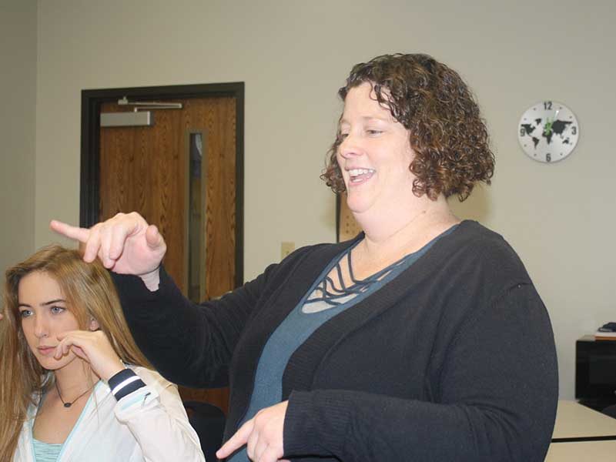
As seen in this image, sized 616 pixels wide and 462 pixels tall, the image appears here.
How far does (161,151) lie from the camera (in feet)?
15.6

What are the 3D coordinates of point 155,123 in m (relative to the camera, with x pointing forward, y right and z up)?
(4.76, -0.99, 0.70)

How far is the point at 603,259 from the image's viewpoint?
4092 mm

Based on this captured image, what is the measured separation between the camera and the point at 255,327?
4.10 ft

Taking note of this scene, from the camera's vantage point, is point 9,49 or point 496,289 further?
point 9,49

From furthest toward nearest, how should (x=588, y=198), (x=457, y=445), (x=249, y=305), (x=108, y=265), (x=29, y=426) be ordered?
1. (x=588, y=198)
2. (x=29, y=426)
3. (x=249, y=305)
4. (x=108, y=265)
5. (x=457, y=445)

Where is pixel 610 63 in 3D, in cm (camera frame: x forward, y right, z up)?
(408, 169, 93)

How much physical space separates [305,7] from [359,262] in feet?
11.5

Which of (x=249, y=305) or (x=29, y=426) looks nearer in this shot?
(x=249, y=305)

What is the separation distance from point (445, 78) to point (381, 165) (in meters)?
0.18

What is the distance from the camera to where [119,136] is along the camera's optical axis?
4857mm

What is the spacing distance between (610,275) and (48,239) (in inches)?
138

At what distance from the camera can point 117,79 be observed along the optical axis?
4.79 metres

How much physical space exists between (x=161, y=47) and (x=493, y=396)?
419 cm

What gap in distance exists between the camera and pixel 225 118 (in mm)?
4629

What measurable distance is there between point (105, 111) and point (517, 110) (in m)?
2.65

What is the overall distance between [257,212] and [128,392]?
2.91 meters

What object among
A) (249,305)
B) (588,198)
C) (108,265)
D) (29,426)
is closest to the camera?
(108,265)

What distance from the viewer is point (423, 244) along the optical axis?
1182 mm

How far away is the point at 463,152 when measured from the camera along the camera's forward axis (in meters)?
1.20

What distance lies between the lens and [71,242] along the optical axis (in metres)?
4.74

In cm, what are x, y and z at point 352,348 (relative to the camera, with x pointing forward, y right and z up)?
(105, 6, -17)

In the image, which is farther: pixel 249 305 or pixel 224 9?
pixel 224 9
